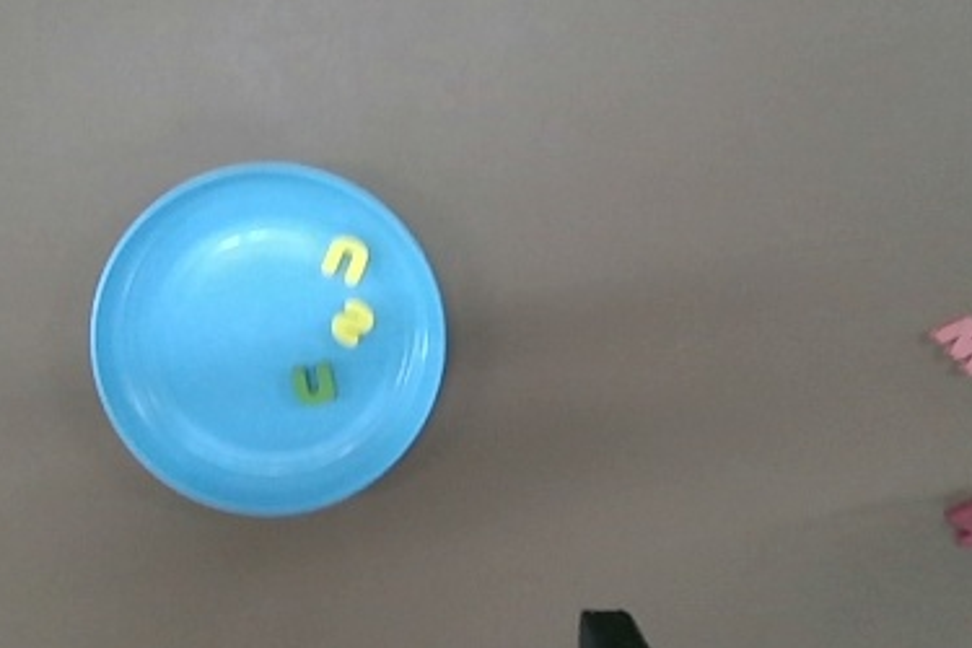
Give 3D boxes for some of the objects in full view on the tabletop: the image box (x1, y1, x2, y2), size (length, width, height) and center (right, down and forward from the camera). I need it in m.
1. blue plate: [91, 163, 446, 516], [0.194, 0.193, 0.020], [-0.123, 0.009, 0.566] m

